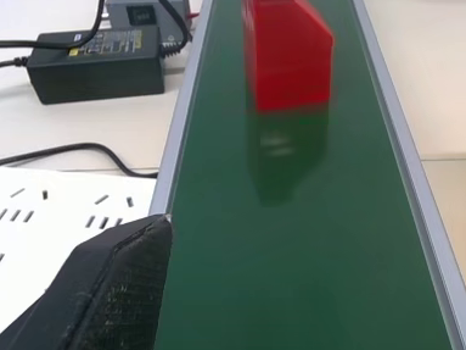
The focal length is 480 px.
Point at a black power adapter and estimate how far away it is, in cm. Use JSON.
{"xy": [119, 64], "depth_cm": 33.9}
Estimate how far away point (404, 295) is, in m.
0.145
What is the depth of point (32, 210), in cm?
22.7
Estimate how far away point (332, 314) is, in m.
0.140
